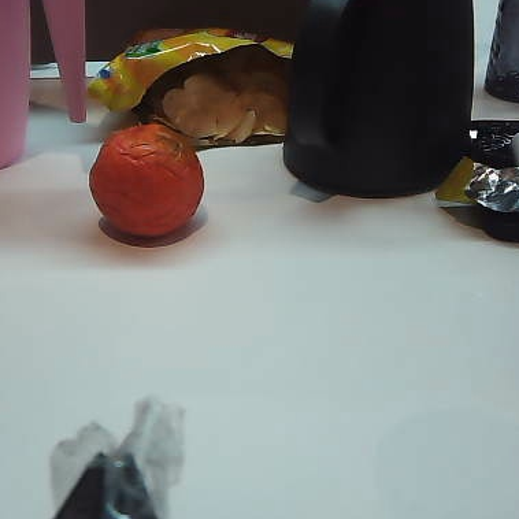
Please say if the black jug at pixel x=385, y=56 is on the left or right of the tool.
Right.
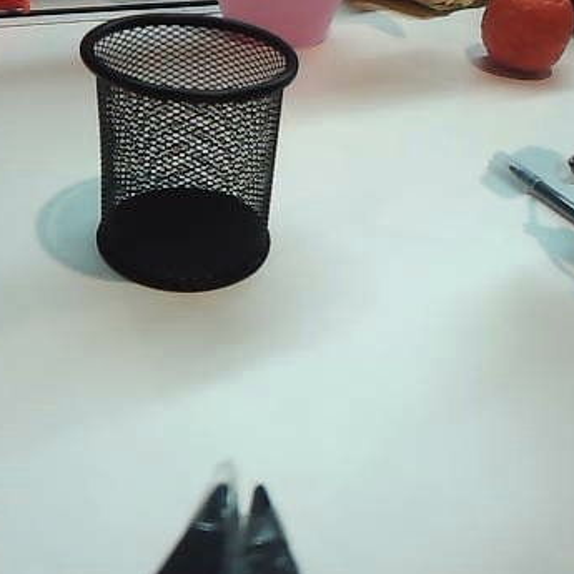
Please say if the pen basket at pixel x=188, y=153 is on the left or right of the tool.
Left.
